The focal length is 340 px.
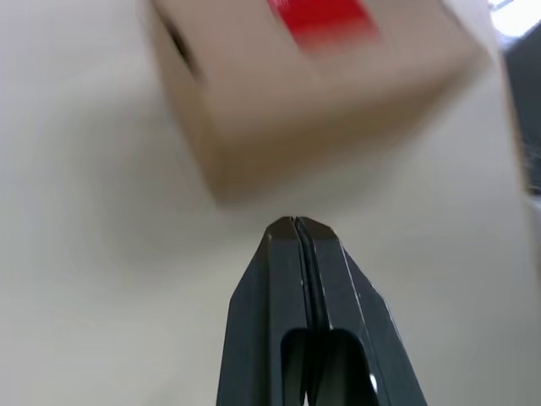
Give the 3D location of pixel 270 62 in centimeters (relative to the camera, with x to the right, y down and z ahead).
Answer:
(0.0, -5.3, 12.5)

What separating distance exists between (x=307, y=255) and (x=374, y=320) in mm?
18

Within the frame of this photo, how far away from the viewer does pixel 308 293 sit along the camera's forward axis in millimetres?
63

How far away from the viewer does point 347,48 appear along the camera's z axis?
0.13m

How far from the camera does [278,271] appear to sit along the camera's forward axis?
6.5cm

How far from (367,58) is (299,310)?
0.11 m

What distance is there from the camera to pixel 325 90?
123 mm

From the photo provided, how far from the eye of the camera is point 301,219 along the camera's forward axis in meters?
0.08

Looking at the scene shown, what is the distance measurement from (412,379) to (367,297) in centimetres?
1.5

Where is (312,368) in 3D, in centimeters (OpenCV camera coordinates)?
(0.8, 3.1, 6.2)

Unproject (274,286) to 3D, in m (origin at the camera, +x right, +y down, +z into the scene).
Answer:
(0.001, 0.015, 0.062)

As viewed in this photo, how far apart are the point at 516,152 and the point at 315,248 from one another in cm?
21.9

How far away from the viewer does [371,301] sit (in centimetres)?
6.2

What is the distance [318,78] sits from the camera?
12.4 centimetres

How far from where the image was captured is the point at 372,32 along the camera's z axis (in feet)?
0.46

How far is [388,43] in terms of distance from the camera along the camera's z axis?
13.9cm
